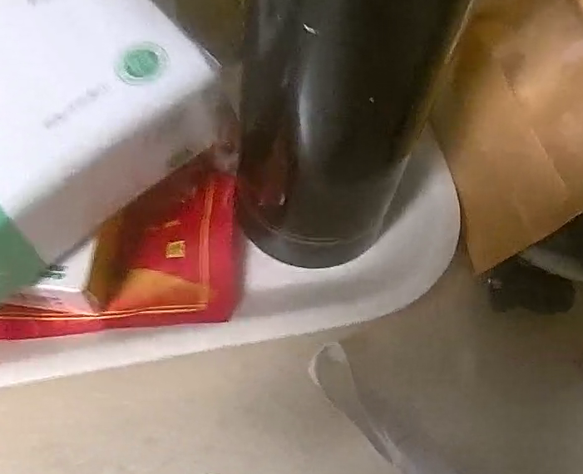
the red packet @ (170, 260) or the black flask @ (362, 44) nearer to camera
black flask
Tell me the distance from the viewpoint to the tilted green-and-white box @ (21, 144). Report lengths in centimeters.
17.2
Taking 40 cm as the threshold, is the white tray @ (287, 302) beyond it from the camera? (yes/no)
No.
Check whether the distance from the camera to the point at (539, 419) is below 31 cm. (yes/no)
Yes.
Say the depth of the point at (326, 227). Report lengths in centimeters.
24.4
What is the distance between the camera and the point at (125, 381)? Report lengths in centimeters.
22.7
